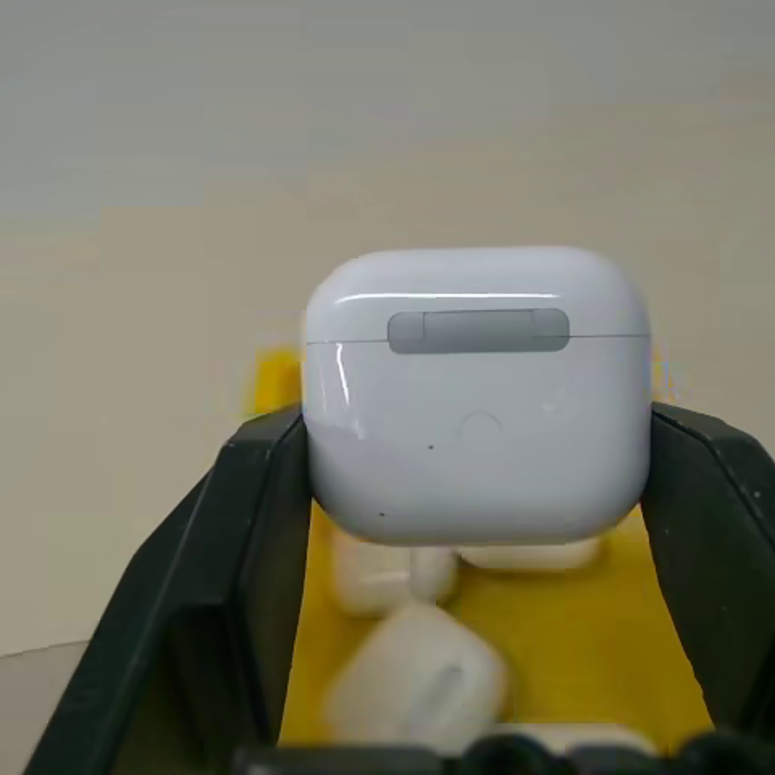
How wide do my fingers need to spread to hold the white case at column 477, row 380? 5 centimeters.
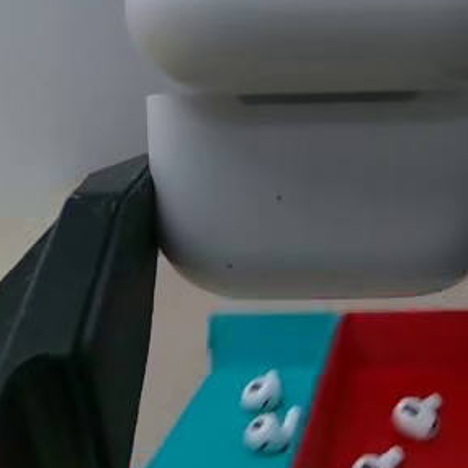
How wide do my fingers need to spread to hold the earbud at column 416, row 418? 2 centimeters.
